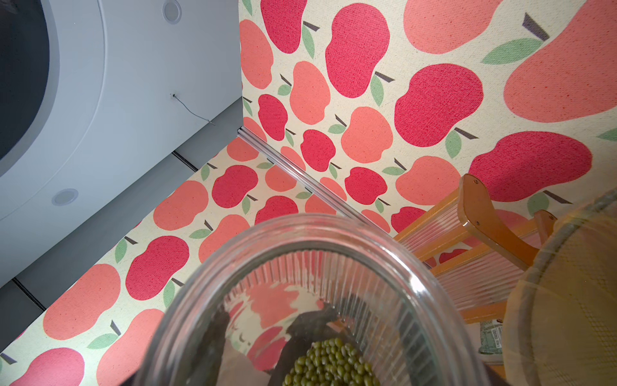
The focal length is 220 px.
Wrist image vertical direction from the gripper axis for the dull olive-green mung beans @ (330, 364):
down
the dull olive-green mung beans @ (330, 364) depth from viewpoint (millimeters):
89
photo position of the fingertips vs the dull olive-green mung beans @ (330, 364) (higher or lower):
higher
